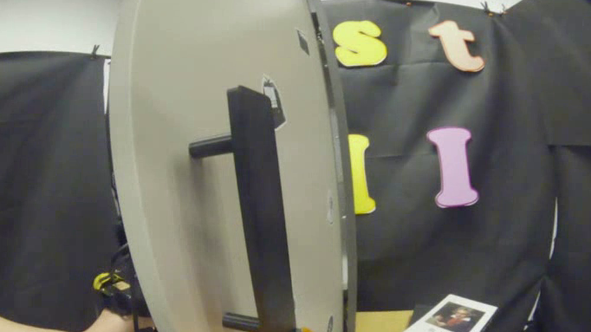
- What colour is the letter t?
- Peach orange.
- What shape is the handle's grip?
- A long, straight bar.
- How far into the scene is the door handle at (262, 227), counting from the camera? No need to be exact.
- Close to 101 millimeters.
- Depth-wise, which is further back, point (339, 195) or point (186, 176)?
- Point (339, 195), it's more distant.
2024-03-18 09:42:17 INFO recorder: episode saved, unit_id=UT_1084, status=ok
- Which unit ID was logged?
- UT_1084
- Is point (182, 319) nearer the camera than point (414, 106) is? Return a boolean.
- True
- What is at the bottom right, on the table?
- It is a printed picture with a white border.
